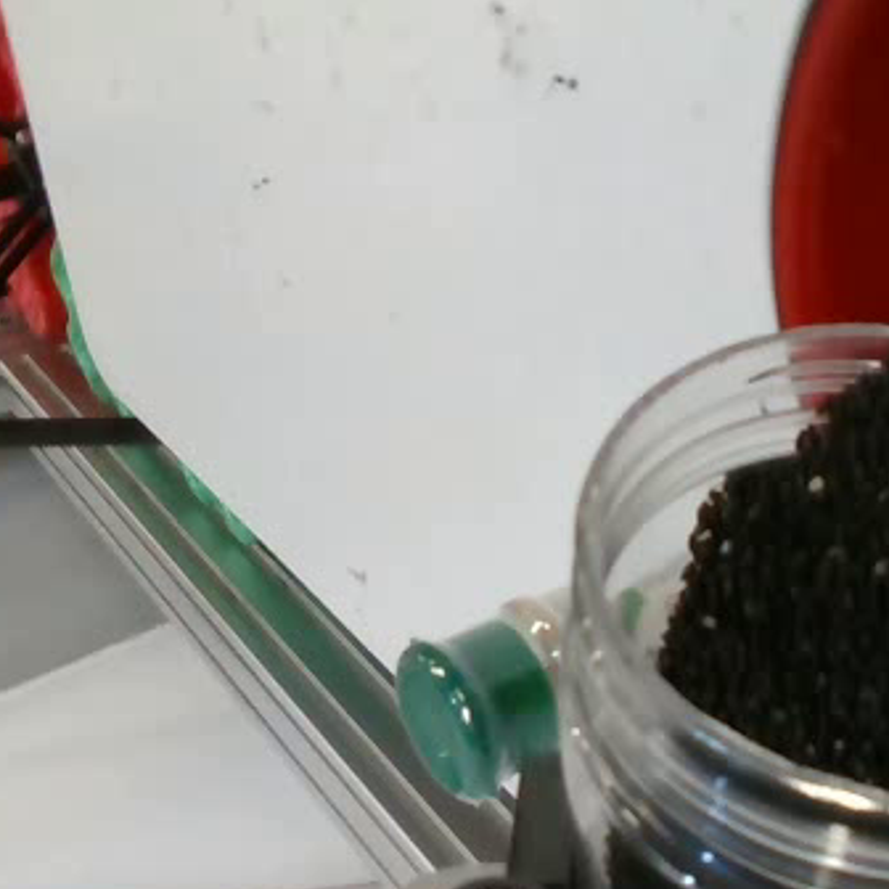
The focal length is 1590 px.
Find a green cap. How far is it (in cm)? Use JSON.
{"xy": [477, 702], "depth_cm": 34.2}
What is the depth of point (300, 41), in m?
0.52
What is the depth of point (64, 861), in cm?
87.5
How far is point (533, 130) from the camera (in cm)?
42.3
